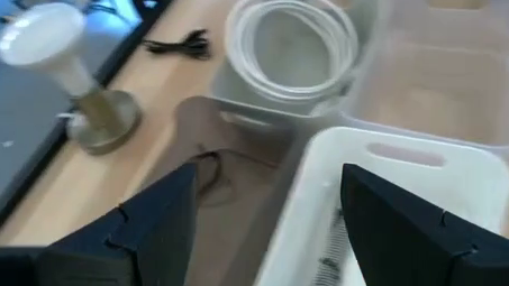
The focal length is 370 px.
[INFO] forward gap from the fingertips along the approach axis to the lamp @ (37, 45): 28 cm
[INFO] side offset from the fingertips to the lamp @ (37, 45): 21 cm left
